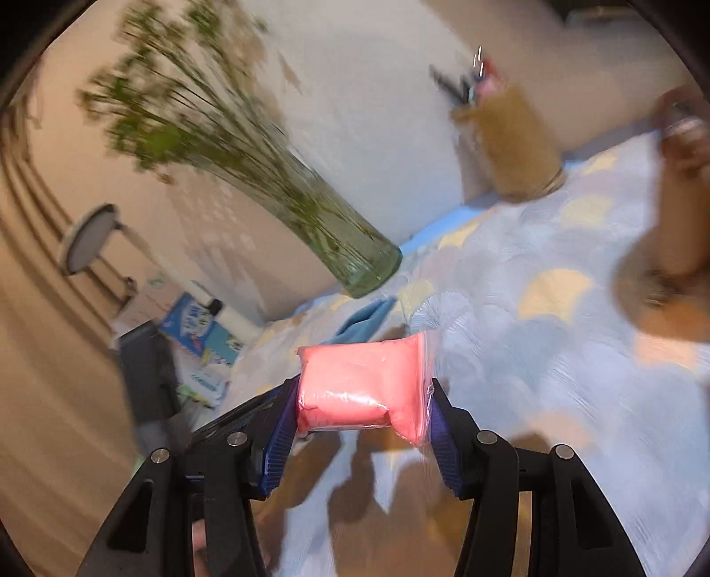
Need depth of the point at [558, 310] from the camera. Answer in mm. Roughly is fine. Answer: 119 mm
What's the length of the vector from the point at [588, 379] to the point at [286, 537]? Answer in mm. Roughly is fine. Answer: 208 mm
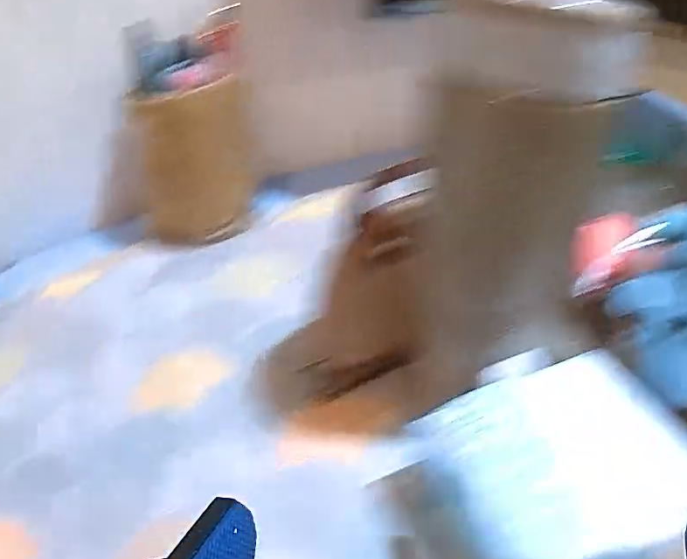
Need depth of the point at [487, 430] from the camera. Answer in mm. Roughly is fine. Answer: 184 mm
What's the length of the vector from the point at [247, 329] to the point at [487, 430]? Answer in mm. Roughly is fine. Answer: 174 mm
